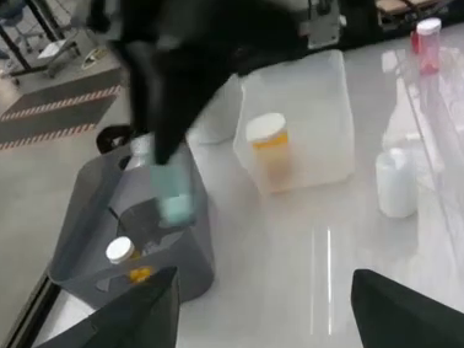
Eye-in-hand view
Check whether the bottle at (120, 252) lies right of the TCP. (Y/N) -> N
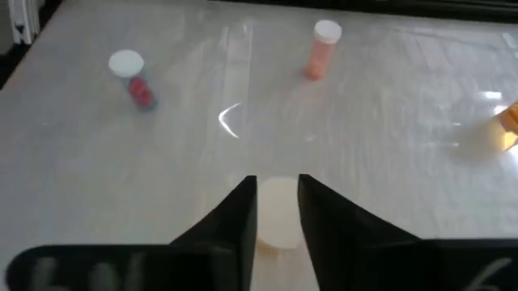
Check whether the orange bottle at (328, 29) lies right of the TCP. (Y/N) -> Y
